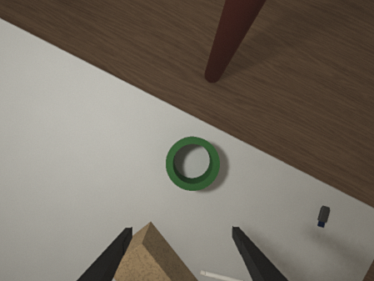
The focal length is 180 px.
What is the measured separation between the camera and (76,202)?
39.6 centimetres

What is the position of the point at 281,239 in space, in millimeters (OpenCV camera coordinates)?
(207, 213, 399)

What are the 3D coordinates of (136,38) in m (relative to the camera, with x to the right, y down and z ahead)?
(-0.274, -0.550, 0.976)

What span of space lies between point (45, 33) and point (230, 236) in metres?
1.301

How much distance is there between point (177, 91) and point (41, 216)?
776 mm

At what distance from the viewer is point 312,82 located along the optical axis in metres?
0.984

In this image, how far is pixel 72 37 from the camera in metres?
0.975

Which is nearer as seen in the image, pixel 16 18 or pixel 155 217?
pixel 155 217

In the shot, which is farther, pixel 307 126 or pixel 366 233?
pixel 307 126

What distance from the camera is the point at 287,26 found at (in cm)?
97.4

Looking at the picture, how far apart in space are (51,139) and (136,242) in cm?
28.1

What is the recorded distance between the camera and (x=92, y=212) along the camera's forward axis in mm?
397

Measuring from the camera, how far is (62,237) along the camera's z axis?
398 millimetres

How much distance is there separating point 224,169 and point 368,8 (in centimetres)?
131.1

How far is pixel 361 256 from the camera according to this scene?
40.0 cm

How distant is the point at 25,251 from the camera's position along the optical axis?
399 millimetres
